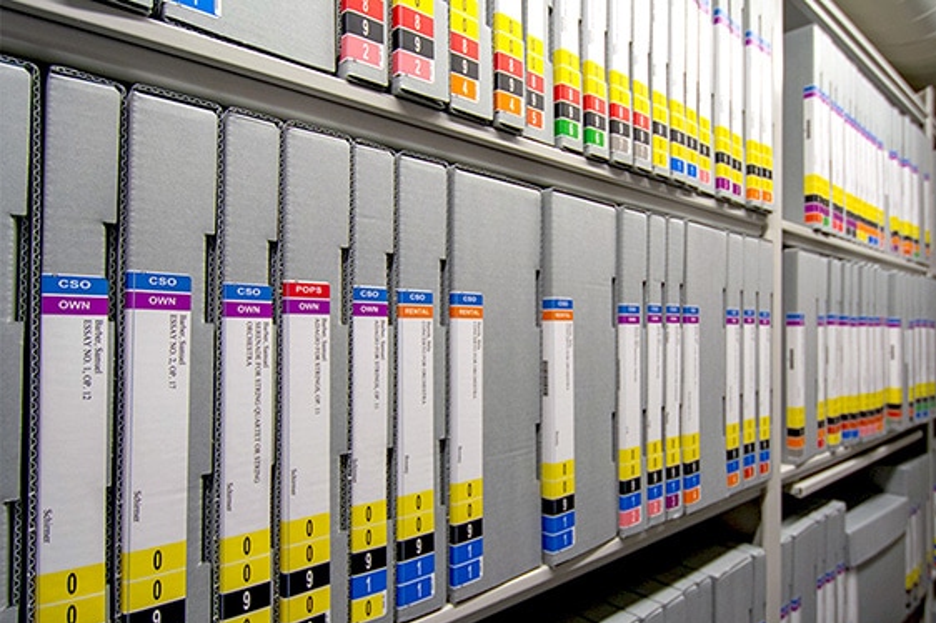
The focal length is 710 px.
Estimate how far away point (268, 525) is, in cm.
52.3
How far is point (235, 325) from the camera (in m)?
0.50
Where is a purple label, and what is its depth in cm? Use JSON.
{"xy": [157, 300], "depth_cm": 46.9}
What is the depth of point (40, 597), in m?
0.43
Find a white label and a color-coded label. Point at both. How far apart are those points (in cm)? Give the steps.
White label: at (74, 425), depth ≈ 44.0 cm
Color-coded label: at (154, 485), depth ≈ 46.9 cm
Gap across the image ≈ 5.4 cm
Depth gap = 46.9 - 44.0 = 2.9 cm
Total distance = √(gap across the image² + depth gap²) = √(5.4² + 2.9²) = 6.1 cm
